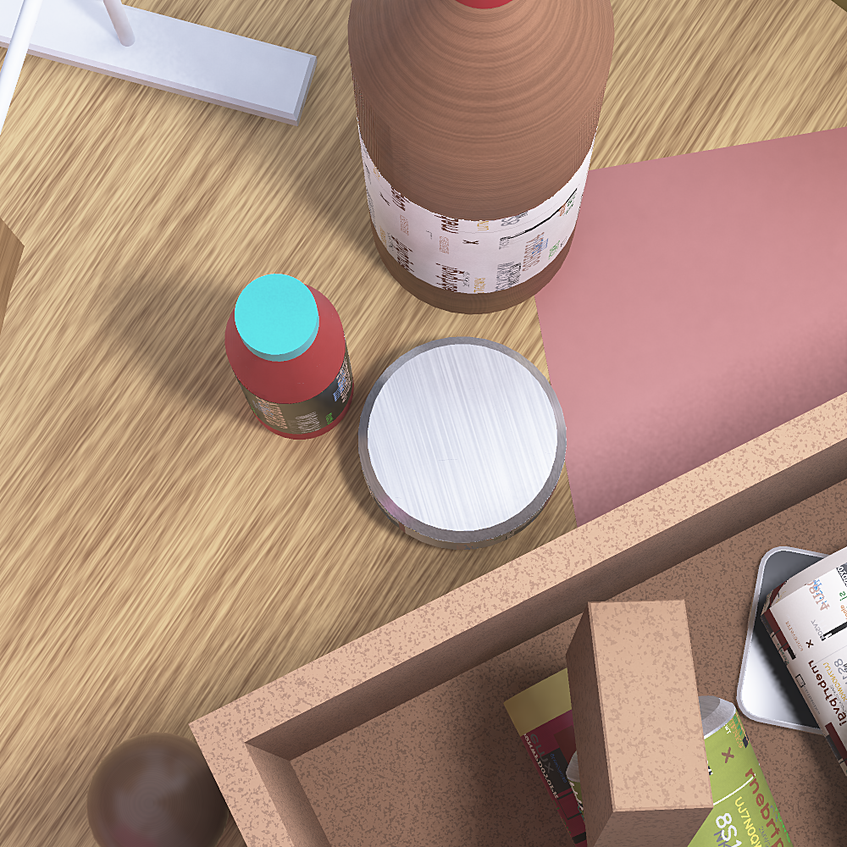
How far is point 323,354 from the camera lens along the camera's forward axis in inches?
34.29

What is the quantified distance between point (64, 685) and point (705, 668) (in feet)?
0.87

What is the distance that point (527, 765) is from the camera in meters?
0.95

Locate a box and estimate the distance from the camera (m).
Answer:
[638, 725], 0.762 m

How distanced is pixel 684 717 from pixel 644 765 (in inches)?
0.87

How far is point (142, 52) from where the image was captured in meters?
1.00

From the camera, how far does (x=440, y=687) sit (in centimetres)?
95.7

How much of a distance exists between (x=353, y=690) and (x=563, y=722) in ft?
0.54

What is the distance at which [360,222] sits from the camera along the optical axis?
995mm

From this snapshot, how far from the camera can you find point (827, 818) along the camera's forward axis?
947mm

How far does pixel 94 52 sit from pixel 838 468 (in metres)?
0.36

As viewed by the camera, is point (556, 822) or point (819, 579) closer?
point (819, 579)

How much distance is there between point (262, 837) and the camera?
2.407 feet

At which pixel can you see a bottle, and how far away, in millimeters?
(290,357), 849 millimeters

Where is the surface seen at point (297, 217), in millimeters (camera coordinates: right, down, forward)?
(-54, -88, 995)

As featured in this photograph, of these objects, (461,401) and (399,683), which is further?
(461,401)

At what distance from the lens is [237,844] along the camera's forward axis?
95.1cm

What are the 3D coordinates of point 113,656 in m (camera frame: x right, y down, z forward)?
(-0.128, 0.096, 0.964)
